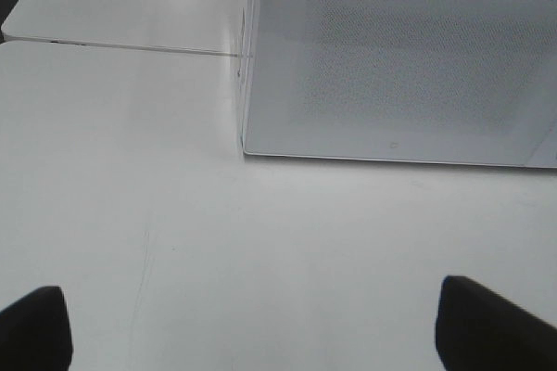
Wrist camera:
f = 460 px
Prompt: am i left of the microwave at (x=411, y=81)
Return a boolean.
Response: True

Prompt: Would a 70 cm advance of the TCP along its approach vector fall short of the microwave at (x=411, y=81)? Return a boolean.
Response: False

